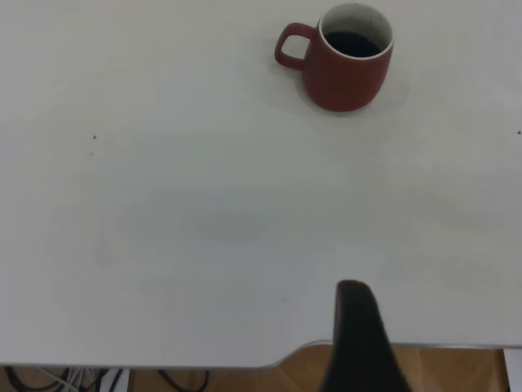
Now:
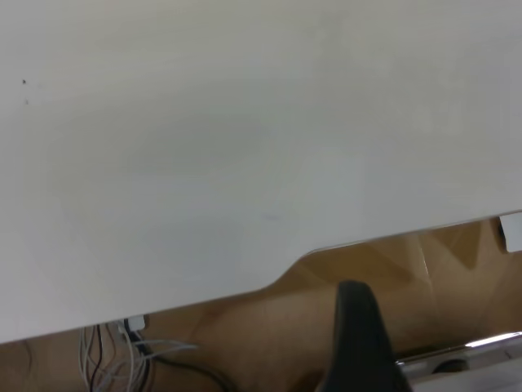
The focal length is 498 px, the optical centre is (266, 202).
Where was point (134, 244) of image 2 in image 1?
[150, 295]
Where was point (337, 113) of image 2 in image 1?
[363, 217]
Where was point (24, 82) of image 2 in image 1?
[94, 137]
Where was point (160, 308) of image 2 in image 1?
[159, 363]
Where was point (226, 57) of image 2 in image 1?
[273, 150]
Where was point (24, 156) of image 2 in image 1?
[76, 196]
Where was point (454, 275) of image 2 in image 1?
out of view
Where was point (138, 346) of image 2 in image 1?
out of view
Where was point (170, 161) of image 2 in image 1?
[203, 227]
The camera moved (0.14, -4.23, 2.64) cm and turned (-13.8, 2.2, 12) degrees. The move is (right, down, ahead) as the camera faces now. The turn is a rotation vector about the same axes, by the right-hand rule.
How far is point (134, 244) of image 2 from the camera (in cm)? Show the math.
Match in image 1: (150, 295)
Lens distortion: small
Corrected for the turn = (150, 295) rotated by (13.8, -2.2, -12) degrees = (142, 199)
Parallax in y = 199 - 244 = -45 px
Pixels from centre = 199 - 202 = -3 px
Depth = (focal length * move down - pixels from centre * move ahead) / parallax = (498 * (-4.23) - (-3) * 2.64) / (-45) = (-2106.54 - (-7.92)) / (-45) = -2098.62 / (-45) = 46.6 cm
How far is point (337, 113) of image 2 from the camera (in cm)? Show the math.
Match in image 1: (363, 217)
Lens distortion: small
Corrected for the turn = (363, 217) rotated by (13.8, -2.2, -12) degrees = (334, 77)
Parallax in y = 77 - 113 = -36 px
Pixels from centre = 77 - 202 = -125 px
Depth = (focal length * move down - pixels from centre * move ahead) / parallax = (498 * (-4.23) - (-125) * 2.64) / (-36) = (-2106.54 - (-330)) / (-36) = -1776.54 / (-36) = 49.3 cm
